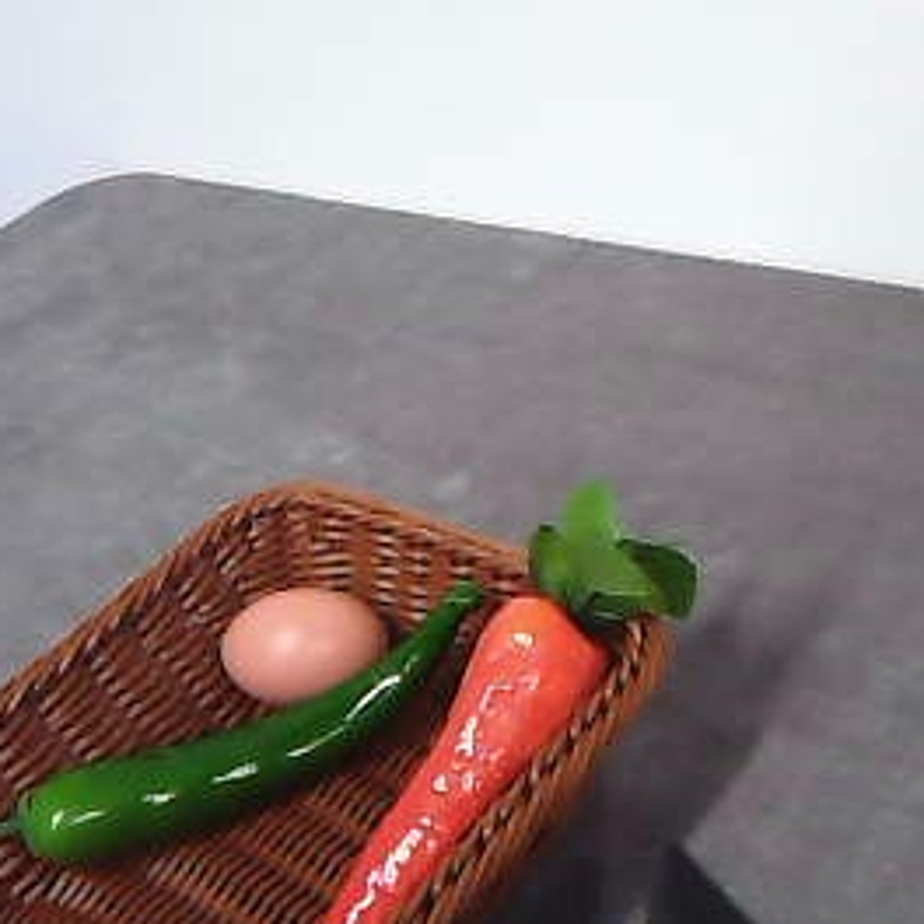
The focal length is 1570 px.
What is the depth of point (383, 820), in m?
0.463
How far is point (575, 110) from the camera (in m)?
0.794
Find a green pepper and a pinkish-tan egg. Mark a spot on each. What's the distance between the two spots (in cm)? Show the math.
Green pepper: at (99, 810), depth ≈ 49.3 cm
Pinkish-tan egg: at (302, 642), depth ≈ 53.1 cm
Offset across the image ≈ 7.4 cm
Depth offset = 53.1 − 49.3 = 3.8 cm
Straight-line distance = √(offset across the image² + depth offset²) = √(7.4² + 3.8²) = 8.3 cm
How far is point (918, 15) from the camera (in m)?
0.669
